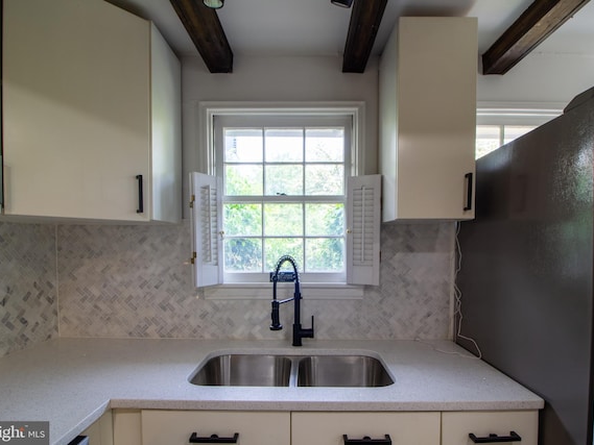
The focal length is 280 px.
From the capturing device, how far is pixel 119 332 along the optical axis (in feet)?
5.29

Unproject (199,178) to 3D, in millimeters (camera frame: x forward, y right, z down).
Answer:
(1469, -497, -226)

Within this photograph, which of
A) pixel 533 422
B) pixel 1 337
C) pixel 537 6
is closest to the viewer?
pixel 533 422

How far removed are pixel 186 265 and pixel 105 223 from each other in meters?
0.45

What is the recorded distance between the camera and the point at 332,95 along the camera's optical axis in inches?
61.6

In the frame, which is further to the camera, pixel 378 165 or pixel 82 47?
pixel 378 165

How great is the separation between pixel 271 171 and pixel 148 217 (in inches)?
27.8

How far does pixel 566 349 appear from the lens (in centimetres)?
83

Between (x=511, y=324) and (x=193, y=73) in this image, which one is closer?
(x=511, y=324)

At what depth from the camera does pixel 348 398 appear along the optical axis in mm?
971

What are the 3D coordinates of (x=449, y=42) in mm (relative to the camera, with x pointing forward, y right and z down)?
(1176, 663, -783)

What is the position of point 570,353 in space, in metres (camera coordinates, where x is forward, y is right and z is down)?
(0.81, 0.84, 0.40)

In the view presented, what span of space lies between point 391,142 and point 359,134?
0.98 feet

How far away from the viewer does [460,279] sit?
57.0 inches

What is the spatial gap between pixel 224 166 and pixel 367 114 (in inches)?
34.8

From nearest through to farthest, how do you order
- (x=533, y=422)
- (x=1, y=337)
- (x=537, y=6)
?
(x=533, y=422), (x=537, y=6), (x=1, y=337)

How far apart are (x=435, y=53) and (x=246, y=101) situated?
0.97m

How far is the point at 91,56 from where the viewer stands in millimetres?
1182

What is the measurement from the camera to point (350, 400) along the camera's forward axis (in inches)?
37.8

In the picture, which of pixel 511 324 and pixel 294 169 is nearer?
pixel 511 324

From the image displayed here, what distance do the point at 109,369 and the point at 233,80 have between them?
1.53 metres

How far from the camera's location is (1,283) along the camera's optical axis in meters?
1.38

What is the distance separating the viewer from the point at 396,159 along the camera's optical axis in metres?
1.22
